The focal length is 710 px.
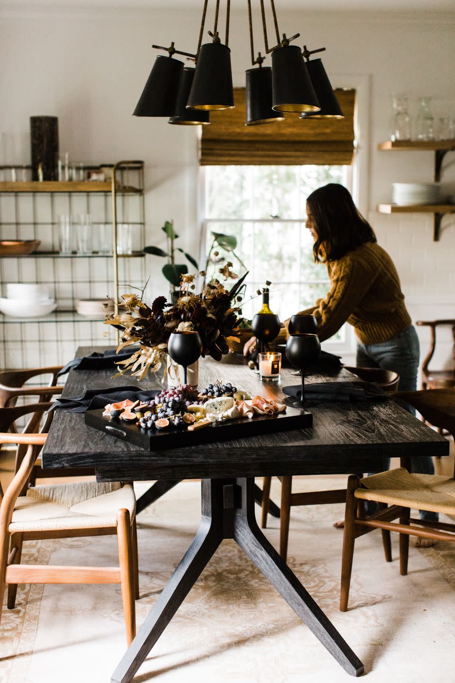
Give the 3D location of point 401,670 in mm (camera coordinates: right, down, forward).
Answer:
(532, 1005, 2154)

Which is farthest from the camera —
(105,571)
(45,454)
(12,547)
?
(12,547)

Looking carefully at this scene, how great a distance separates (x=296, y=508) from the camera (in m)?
3.52

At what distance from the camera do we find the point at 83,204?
474cm

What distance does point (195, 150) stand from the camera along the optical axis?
4.73 m

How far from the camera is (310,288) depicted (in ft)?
16.5

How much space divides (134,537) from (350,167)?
3281 mm

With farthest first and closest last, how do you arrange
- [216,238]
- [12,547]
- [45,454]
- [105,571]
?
[216,238] > [12,547] > [105,571] > [45,454]

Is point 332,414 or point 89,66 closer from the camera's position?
point 332,414

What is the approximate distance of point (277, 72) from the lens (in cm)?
219

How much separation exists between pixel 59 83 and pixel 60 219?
90 centimetres

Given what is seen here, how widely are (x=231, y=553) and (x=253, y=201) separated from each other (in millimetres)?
2726

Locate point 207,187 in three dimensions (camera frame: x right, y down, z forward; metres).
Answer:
(-0.14, -1.07, 4.89)

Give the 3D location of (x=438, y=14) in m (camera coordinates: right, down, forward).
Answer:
(1.40, -2.17, 4.69)

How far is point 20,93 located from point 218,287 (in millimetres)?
2853

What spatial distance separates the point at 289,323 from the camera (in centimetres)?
267

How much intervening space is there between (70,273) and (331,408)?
9.86ft

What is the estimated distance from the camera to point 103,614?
2488mm

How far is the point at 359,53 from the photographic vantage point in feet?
15.5

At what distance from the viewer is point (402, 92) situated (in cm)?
477

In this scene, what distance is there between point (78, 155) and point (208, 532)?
3.20m

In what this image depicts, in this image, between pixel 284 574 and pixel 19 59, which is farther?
pixel 19 59

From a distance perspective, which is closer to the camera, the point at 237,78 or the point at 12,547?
the point at 12,547
